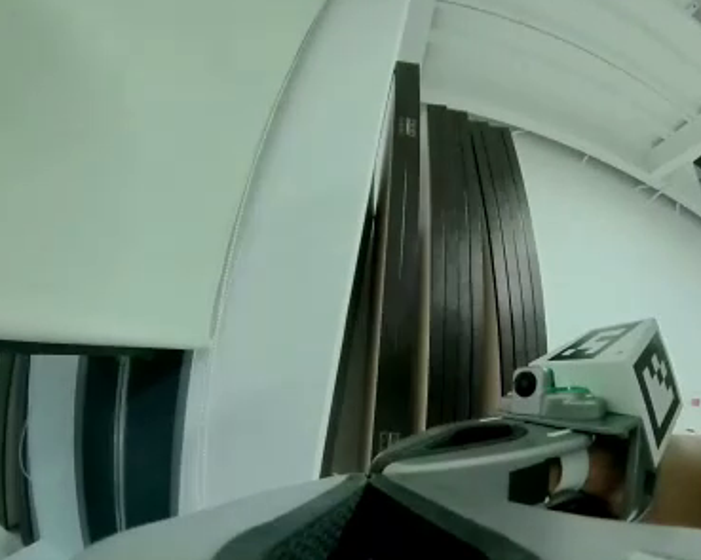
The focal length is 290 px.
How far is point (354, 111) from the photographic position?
55.0cm

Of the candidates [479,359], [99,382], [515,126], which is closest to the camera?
[99,382]

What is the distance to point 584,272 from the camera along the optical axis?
5.048 feet

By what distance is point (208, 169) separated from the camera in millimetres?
481

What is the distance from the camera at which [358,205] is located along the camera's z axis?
495 mm

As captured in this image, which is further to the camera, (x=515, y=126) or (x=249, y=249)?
(x=515, y=126)

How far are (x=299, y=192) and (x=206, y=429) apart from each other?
437 mm

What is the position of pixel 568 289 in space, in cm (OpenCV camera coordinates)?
(133.2, 0.7, 150.8)

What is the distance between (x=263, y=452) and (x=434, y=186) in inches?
26.80

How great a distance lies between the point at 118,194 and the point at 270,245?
0.788ft

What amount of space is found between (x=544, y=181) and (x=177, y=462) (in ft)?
7.58

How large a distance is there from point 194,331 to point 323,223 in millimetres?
285

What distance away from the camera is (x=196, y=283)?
1.511 ft

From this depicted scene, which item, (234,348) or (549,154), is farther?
(549,154)

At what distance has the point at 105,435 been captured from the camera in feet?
1.26

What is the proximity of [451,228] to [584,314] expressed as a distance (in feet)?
4.82

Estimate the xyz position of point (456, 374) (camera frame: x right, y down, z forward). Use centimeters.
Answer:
(23.3, 20.2, 57.4)

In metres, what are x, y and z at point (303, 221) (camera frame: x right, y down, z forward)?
(-0.080, -0.101, 0.491)

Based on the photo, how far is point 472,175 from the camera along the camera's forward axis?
2.308 ft

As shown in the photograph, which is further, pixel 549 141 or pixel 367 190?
pixel 549 141

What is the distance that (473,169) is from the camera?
27.89 inches

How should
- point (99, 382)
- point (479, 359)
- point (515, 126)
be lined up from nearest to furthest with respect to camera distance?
point (99, 382)
point (479, 359)
point (515, 126)

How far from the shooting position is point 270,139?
1.770ft
